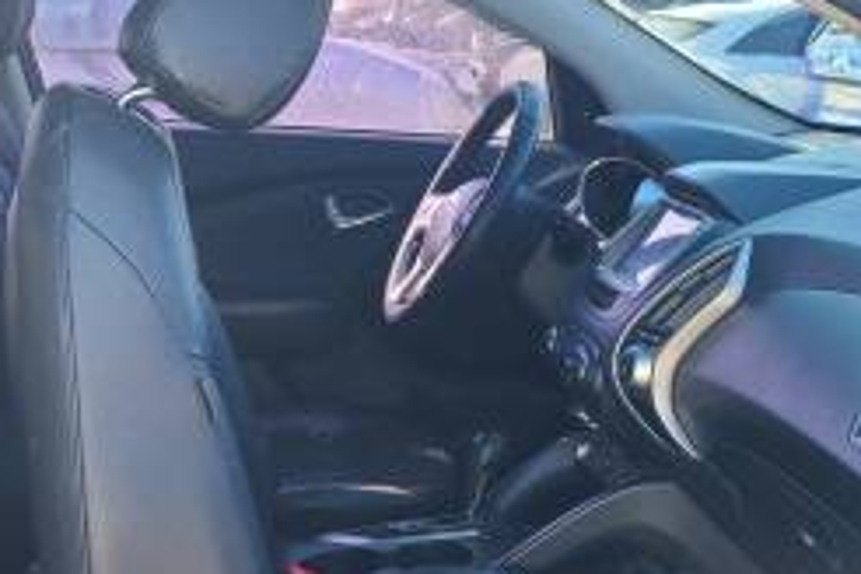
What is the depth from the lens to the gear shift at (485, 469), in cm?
200.4
